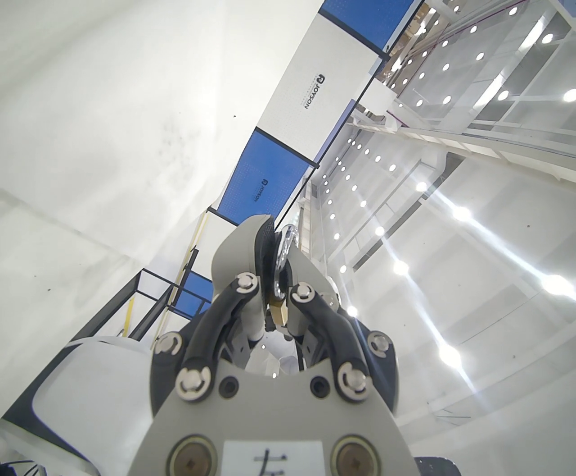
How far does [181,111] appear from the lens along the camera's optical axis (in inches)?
7.73

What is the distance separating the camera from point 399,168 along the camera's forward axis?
33.776 ft

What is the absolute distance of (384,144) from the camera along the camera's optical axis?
11.254 metres

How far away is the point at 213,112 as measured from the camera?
26.4cm

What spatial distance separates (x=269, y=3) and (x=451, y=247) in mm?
9954

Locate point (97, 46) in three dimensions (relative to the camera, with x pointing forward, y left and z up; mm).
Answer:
(97, 93, 97)

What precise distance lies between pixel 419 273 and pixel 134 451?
10162mm

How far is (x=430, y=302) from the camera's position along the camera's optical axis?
26.126ft

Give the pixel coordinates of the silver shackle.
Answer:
(286, 243)

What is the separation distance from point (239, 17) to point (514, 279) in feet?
29.972

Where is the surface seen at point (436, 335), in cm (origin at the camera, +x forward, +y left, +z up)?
(746.9, -561.0, -346.9)

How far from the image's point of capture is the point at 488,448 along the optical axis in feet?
16.881

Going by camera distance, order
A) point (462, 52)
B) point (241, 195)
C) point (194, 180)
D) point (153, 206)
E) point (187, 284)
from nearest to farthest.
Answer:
point (153, 206) < point (194, 180) < point (241, 195) < point (187, 284) < point (462, 52)

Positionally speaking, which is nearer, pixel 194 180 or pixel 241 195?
pixel 194 180

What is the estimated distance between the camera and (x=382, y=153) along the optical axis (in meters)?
11.178

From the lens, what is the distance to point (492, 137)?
6846 millimetres

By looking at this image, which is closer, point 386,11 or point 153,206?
point 153,206

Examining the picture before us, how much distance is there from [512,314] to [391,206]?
5.933 metres
